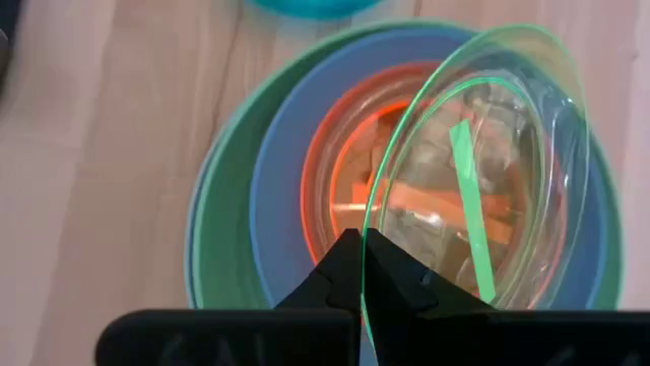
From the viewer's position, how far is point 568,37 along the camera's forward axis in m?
0.247

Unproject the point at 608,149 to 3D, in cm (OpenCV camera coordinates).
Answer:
(21.8, -2.6, 25.0)

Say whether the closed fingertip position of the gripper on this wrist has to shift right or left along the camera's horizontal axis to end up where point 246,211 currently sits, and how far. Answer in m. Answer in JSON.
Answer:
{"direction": "left", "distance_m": 0.051}

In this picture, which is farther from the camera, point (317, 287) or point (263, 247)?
point (263, 247)

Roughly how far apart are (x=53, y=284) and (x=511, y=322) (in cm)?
22.6

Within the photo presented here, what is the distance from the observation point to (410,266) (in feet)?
0.248

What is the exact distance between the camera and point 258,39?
0.202 meters

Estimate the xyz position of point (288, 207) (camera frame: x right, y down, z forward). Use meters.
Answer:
(-0.019, 0.012, 0.169)

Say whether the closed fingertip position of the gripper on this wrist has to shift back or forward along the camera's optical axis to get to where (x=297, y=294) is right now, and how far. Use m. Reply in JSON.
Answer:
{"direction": "back", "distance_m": 0.046}

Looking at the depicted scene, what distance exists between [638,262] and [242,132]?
0.312m

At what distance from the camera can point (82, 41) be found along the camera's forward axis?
7.20 inches

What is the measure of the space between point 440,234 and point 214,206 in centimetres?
11.6

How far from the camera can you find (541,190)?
0.623 ft

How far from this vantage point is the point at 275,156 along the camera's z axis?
16.6cm

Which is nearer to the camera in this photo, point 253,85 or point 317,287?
point 317,287

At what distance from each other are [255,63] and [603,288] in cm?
24.9

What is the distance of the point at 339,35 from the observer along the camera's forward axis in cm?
18.3

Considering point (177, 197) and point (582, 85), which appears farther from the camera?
point (582, 85)

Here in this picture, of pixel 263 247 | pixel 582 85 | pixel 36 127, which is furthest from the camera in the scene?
pixel 582 85

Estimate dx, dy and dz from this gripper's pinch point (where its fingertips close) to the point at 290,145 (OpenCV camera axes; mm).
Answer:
(-29, -38, 62)

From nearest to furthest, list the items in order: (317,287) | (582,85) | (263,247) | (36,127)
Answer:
(317,287), (263,247), (36,127), (582,85)

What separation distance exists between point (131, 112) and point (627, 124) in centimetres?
35.4

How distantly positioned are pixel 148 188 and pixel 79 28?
9.7 centimetres

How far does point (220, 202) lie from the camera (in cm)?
16.0

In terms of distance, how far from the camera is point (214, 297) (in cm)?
15.6

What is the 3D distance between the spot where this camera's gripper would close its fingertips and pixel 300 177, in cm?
7.2

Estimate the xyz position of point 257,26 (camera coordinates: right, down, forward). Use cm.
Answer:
(-4.2, -9.7, 20.2)
